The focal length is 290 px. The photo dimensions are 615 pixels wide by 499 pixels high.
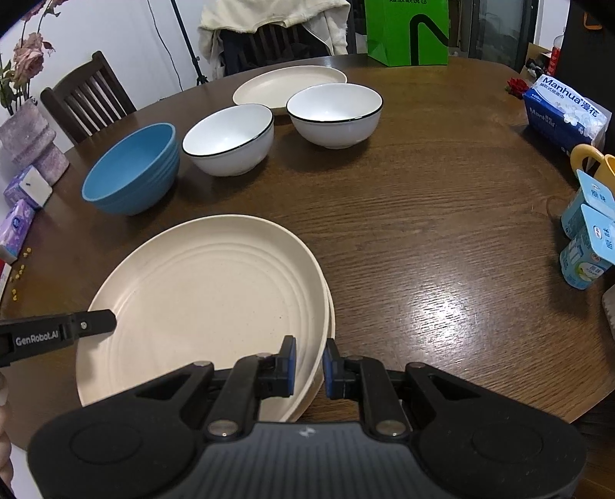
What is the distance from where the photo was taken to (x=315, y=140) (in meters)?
0.31

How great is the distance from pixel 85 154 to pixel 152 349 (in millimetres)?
689

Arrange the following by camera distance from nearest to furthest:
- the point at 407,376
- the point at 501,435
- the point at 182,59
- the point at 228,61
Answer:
the point at 501,435, the point at 407,376, the point at 228,61, the point at 182,59

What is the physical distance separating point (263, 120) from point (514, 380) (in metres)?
0.39

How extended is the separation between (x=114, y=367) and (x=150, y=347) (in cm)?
3.4

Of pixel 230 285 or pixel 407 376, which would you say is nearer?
pixel 407 376

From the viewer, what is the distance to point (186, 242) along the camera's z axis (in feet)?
0.70

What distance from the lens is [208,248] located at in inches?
8.38

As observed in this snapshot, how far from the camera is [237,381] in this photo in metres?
0.08

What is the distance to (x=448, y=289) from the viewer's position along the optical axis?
23.0 cm

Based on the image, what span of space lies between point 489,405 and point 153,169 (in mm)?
345

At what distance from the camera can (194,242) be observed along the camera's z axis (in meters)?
0.21

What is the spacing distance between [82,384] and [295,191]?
0.917 feet

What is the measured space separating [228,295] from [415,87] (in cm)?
50.2

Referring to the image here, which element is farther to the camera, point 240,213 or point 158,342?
point 240,213

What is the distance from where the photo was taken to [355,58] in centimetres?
53.0

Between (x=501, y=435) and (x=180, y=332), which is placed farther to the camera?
(x=180, y=332)

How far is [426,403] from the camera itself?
0.07m

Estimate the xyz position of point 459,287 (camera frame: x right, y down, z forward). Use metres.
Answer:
(0.134, 0.009, 0.229)

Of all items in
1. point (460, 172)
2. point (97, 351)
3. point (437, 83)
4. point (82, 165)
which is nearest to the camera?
point (97, 351)

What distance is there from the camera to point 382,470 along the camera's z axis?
1.71 inches

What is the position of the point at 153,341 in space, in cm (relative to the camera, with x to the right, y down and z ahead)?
(-11.4, 4.7, 18.4)

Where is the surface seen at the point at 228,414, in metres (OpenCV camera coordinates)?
(-0.019, 0.033, 0.061)
